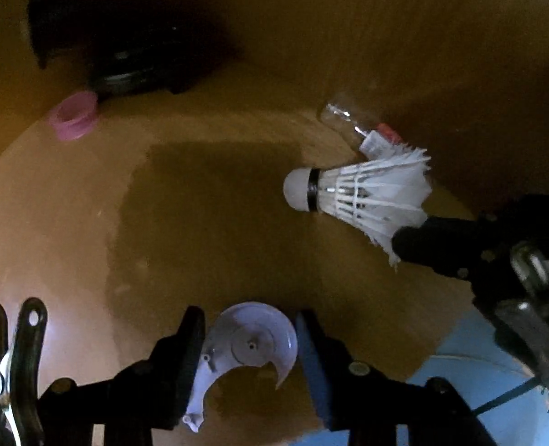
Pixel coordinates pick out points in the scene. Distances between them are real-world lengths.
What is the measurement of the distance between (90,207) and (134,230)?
0.051 metres

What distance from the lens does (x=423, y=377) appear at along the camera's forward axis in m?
0.192

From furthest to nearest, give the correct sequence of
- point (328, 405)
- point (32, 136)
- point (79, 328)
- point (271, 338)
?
point (32, 136) → point (79, 328) → point (271, 338) → point (328, 405)

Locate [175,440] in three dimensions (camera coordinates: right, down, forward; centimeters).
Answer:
(-6.8, 15.8, 14.7)

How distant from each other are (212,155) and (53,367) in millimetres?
234

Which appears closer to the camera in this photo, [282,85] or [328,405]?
[328,405]

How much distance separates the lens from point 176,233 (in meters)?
0.208

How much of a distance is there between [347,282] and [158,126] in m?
0.225

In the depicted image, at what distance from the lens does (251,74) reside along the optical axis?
293mm

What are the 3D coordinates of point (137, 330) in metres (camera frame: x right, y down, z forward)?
(-0.100, 0.078, 0.175)

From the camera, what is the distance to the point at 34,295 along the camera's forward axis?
16.6 centimetres

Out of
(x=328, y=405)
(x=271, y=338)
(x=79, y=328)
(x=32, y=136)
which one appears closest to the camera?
(x=328, y=405)

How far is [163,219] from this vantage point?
211 millimetres

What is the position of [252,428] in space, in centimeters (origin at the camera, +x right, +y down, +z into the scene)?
(-1.2, 14.8, 16.1)

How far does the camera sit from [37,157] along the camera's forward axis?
0.211 m

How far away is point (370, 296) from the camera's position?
0.698 feet

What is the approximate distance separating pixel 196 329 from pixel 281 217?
137mm

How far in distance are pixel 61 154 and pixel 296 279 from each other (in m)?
0.261

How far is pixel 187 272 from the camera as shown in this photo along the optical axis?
0.198 metres

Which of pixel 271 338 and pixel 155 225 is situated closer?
pixel 271 338

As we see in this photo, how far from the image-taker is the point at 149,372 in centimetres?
7.0

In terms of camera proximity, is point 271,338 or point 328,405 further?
point 271,338

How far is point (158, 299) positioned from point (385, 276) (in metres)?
0.184
